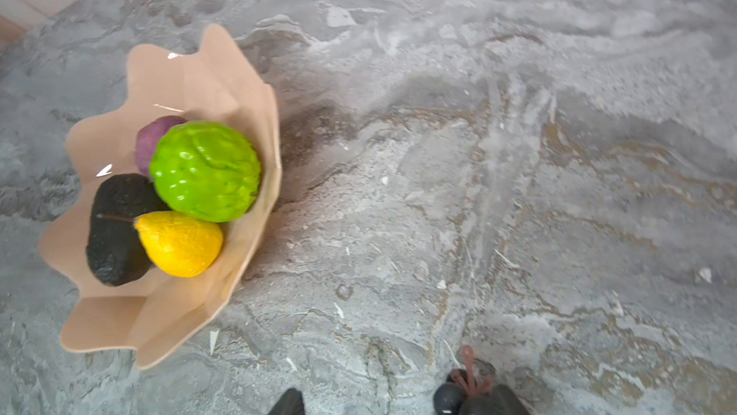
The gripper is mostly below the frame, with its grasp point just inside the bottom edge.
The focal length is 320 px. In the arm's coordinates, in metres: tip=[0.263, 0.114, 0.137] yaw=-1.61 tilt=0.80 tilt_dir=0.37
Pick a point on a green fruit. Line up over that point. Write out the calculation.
Green fruit: at (204, 168)
Spot straight below the gripper: (462, 351)
Offset right in the image ≈ -0.163 m
Offset up in the image ≈ 0.116 m
Image right, in the arm's axes = (cos(yaw), sin(yaw)) = (cos(-1.61), sin(-1.61)) = (-0.039, -0.999)
Image up, in the arm's axes = (-sin(yaw), cos(yaw)) = (0.999, -0.039)
Move = offset right · image right + offset up · image up = -0.163 · (-0.039, -0.999) + 0.116 · (0.999, -0.039) = (0.122, 0.158) m
Goal = tip + move = (0.263, 0.114) + (0.122, 0.158) = (0.385, 0.272) m
Length of the move = √(0.122² + 0.158²) = 0.200 m
Lined up before moving (within 0.02 m)? 0.200 ≥ 0.02, so no
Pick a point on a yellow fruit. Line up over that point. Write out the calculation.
Yellow fruit: at (181, 240)
Spot straight below the gripper: (462, 351)
Offset right in the image ≈ -0.201 m
Offset up in the image ≈ 0.073 m
Image right, in the arm's axes = (cos(yaw), sin(yaw)) = (cos(-1.61), sin(-1.61)) = (-0.039, -0.999)
Image up, in the arm's axes = (-sin(yaw), cos(yaw)) = (0.999, -0.039)
Move = offset right · image right + offset up · image up = -0.201 · (-0.039, -0.999) + 0.073 · (0.999, -0.039) = (0.081, 0.198) m
Goal = tip + move = (0.263, 0.114) + (0.081, 0.198) = (0.344, 0.312) m
Length of the move = √(0.081² + 0.198²) = 0.214 m
Lined up before moving (within 0.02 m)? 0.214 ≥ 0.02, so no
